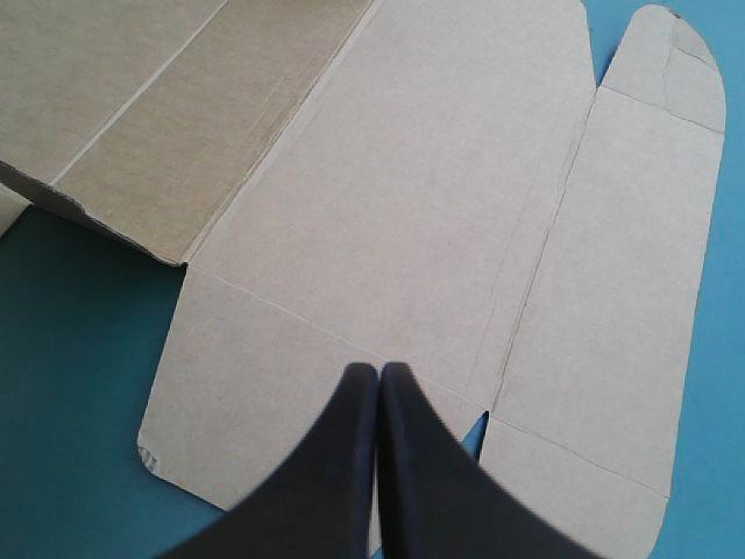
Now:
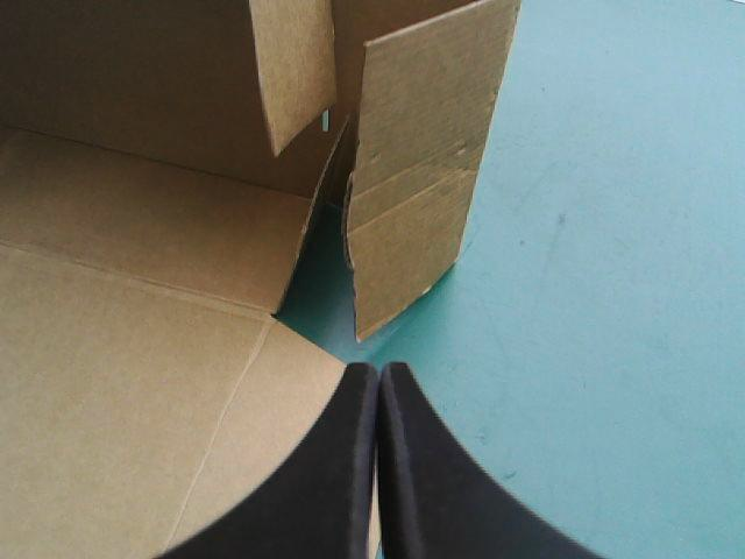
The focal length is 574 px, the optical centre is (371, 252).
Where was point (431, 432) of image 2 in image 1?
on the gripper
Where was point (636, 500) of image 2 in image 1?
[610, 441]
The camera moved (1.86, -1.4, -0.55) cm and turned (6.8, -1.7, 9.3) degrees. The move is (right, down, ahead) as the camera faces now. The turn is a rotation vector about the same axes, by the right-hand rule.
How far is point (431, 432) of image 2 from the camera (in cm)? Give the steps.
Match in image 1: it moves with the camera, so can't triangulate
Depth ≈ 9.1 cm
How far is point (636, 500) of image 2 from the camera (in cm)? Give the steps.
Match in image 1: (610, 441)
Lens distortion: small
With the camera's turn undone = (610, 441) rotated by (-6.8, 1.7, -9.3) degrees = (676, 477)
Disparity in x = 676 − 636 = 40 px
Pixels from centre = 676 − 371 = 305 px
Depth = (focal length × move right − pixels from centre × move ahead) ÷ disparity = (574 × 1.86 − 305 × (-0.55)) ÷ 40 = (1067.64 − (-167.75)) ÷ 40 = 1235.39 ÷ 40 = 30.9 cm
